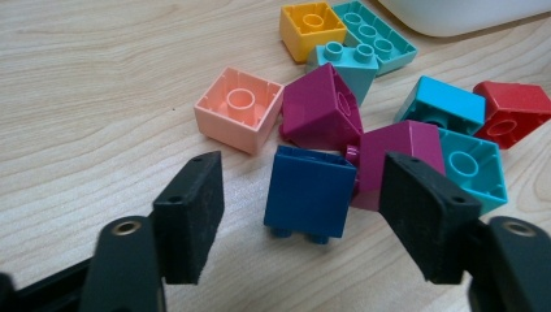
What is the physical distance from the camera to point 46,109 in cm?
14.6

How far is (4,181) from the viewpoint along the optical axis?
123mm

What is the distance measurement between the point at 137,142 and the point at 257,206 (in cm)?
6.9

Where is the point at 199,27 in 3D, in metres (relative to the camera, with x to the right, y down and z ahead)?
(-0.053, -0.089, 0.194)

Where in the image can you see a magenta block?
(384, 146)

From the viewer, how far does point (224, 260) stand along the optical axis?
11.5cm

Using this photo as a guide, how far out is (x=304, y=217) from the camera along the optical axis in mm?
95

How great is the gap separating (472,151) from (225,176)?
0.12 meters

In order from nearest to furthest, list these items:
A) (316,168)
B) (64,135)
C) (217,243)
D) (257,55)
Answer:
1. (316,168)
2. (217,243)
3. (64,135)
4. (257,55)

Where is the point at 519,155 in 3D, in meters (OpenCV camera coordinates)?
(0.138, -0.001, 0.159)

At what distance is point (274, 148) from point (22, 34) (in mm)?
175

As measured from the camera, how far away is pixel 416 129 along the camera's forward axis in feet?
0.40

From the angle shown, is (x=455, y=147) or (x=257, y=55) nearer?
(x=455, y=147)

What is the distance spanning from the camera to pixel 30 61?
0.16m

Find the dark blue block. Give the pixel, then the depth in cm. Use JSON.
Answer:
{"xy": [311, 191], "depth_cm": 9.3}

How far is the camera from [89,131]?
141 mm

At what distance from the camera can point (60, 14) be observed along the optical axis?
188 millimetres

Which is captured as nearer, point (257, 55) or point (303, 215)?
point (303, 215)

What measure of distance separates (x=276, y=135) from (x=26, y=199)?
0.12m
